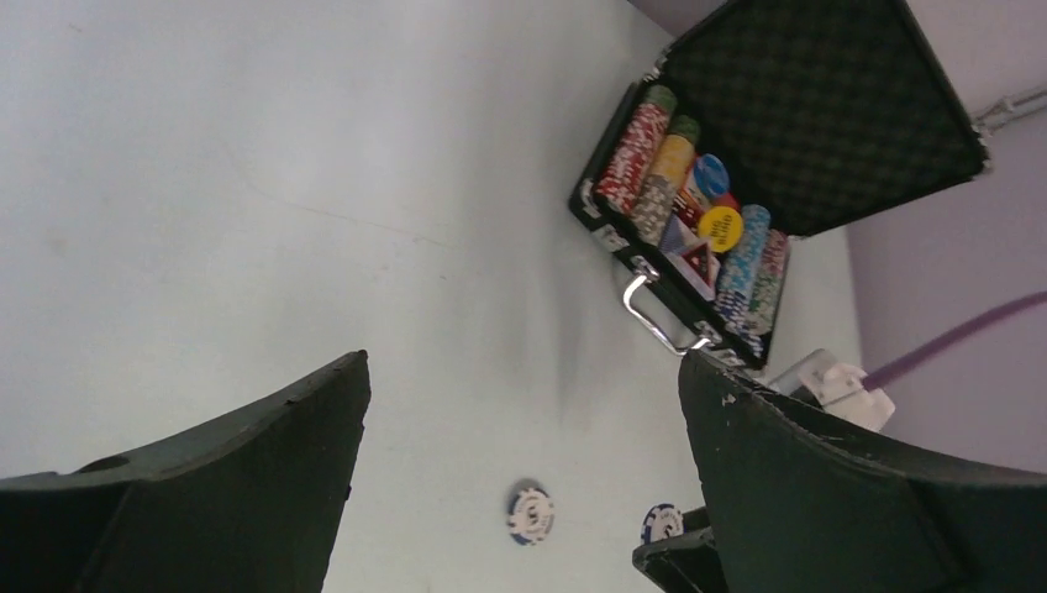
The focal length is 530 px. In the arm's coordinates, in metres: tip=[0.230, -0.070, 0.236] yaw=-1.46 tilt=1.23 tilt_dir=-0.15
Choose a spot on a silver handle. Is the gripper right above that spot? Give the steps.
Silver handle: pixel (648, 274)
Spot straight below the gripper: (314, 411)
Offset right in the image ≈ 0.286 m
Offset up in the image ≈ 0.134 m
Image right, in the arm's axes = (cos(yaw), sin(yaw)) = (cos(-1.46), sin(-1.46)) = (0.111, -0.994)
Image up, in the arm's axes = (-sin(yaw), cos(yaw)) = (0.994, 0.111)
Move = offset right × image right + offset up × image up = 0.286 × (0.111, -0.994) + 0.134 × (0.994, 0.111) = (0.165, -0.269) m
New position = tip + move = (0.230, -0.070) + (0.165, -0.269) = (0.395, -0.339) m
Distance to move = √(0.165² + (-0.269)²) = 0.316 m
Lined up (within 0.02 m)? 0.316 ≥ 0.02, so no
